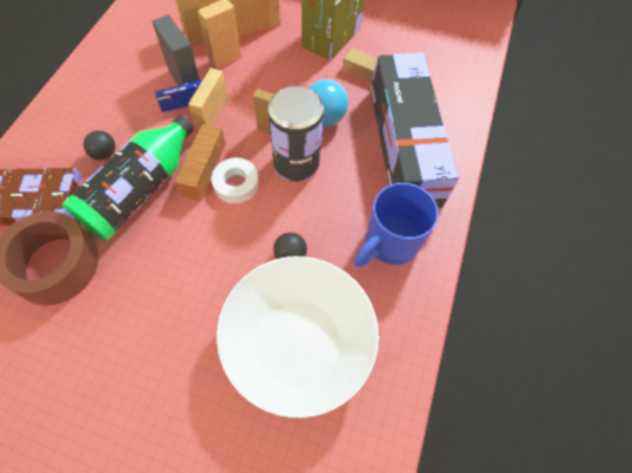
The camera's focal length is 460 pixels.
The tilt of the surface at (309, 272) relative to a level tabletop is 59 deg.
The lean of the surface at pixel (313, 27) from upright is 0 deg.
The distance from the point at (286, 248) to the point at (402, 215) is 6.5in.
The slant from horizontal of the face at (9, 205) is 0 deg.
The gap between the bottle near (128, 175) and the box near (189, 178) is 0.4in.
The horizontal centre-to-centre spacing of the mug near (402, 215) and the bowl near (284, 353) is 7.2in.
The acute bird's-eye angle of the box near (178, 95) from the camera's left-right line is 18 deg.
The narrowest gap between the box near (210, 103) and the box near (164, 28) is 0.8in.
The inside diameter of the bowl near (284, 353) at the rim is 6.6in.
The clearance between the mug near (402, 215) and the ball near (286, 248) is 2.3in.
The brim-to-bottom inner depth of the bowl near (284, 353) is 2.0in.
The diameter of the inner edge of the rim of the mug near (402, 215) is 2.8in.
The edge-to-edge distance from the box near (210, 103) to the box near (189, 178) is 0.5in.
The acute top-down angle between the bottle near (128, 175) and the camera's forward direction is 29 deg.
